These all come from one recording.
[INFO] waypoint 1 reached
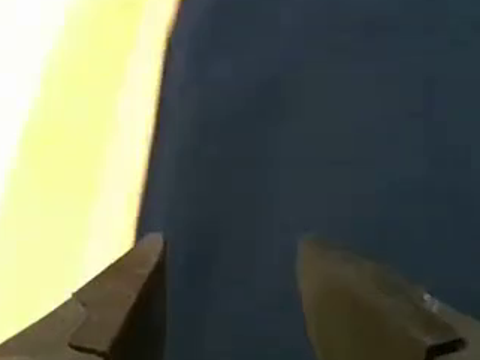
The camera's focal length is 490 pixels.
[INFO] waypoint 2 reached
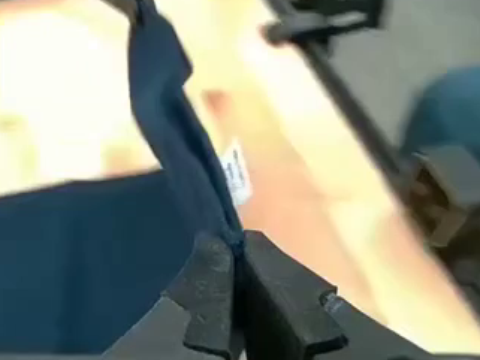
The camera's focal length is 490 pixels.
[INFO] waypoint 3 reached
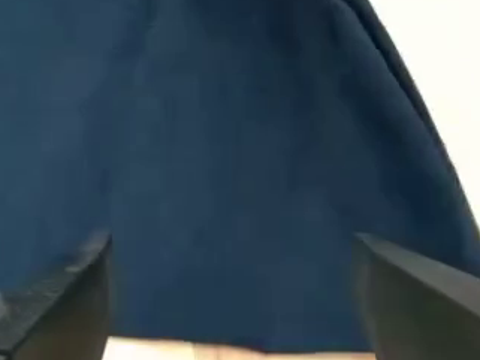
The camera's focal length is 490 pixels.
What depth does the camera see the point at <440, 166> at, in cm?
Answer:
approximately 17.6cm
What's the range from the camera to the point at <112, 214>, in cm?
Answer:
approximately 16.3cm
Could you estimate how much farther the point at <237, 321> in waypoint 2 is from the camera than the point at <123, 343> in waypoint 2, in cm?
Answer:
approximately 3.1cm
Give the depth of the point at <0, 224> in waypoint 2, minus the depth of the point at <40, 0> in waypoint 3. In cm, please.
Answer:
11.9cm
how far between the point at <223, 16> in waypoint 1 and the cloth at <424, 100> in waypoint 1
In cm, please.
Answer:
approximately 10.5cm
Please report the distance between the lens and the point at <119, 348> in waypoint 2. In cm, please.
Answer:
approximately 5.9cm
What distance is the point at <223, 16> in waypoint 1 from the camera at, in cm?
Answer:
approximately 24.3cm
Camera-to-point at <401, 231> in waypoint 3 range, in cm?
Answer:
approximately 16.6cm
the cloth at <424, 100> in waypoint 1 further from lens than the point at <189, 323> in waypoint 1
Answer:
yes
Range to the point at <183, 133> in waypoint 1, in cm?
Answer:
approximately 21.0cm
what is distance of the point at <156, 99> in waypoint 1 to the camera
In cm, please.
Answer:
approximately 22.7cm
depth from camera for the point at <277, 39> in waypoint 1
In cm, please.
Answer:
approximately 22.9cm
